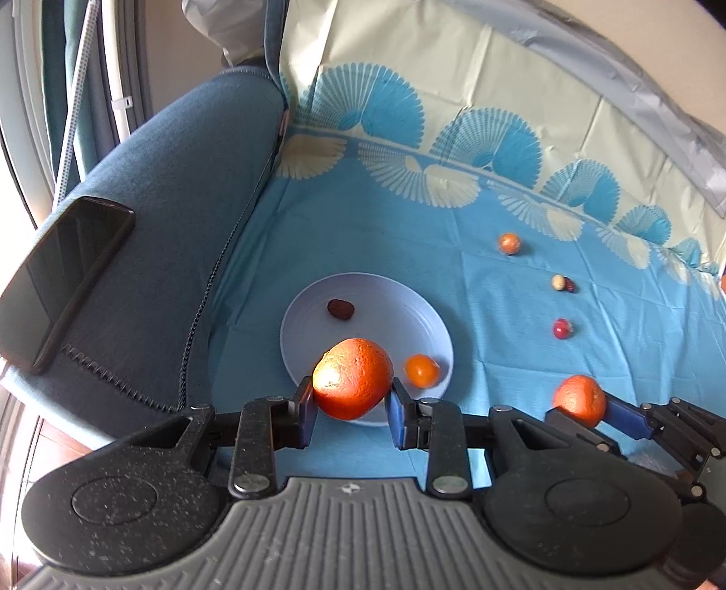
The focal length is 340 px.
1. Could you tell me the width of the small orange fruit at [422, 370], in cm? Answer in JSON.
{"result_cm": 4.0}
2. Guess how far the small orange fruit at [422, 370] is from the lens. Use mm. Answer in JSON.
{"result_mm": 358}
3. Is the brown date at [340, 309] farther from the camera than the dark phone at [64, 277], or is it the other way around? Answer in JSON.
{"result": "brown date"}
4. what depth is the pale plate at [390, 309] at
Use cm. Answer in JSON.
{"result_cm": 42.9}
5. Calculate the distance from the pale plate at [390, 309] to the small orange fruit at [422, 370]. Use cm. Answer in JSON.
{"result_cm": 10.1}
